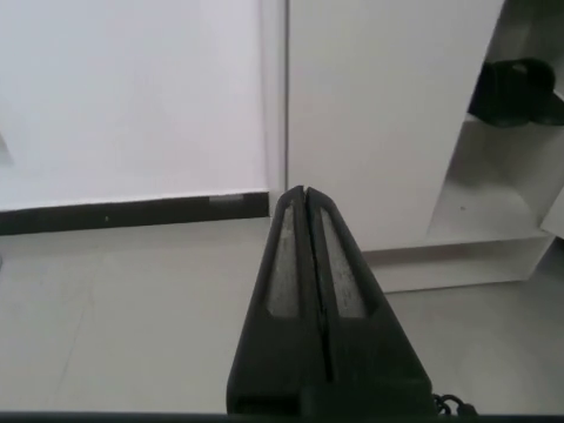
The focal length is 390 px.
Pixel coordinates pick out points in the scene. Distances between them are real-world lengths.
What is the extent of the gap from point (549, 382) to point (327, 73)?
56.4cm

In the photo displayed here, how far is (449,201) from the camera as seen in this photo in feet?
2.246

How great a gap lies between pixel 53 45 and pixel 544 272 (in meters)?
0.947

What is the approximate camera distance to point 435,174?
1.732ft

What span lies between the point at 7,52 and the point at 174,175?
0.326m

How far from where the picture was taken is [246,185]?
0.790 meters

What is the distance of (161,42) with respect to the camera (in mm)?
613

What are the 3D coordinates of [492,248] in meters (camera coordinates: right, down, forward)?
(0.404, 0.071, 0.747)

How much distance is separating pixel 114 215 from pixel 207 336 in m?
0.340

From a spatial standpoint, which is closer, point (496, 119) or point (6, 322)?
point (496, 119)

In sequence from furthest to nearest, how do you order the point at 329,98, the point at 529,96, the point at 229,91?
the point at 229,91
the point at 529,96
the point at 329,98

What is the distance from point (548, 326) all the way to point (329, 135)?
0.521m

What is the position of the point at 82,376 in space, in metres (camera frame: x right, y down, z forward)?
(-0.302, 0.250, 0.570)

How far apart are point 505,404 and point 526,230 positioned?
270mm

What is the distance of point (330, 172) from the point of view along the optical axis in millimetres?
504

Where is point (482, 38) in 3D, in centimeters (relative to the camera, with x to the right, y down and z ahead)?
(21.5, -18.7, 42.1)

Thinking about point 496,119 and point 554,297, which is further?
point 554,297

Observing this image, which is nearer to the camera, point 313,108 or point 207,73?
point 313,108

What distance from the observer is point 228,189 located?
79.3cm

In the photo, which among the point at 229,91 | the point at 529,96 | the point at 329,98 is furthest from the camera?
the point at 229,91

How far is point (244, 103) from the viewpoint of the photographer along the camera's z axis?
2.255 ft

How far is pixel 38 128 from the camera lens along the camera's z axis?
66.9cm

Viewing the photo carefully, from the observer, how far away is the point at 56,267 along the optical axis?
72.7cm
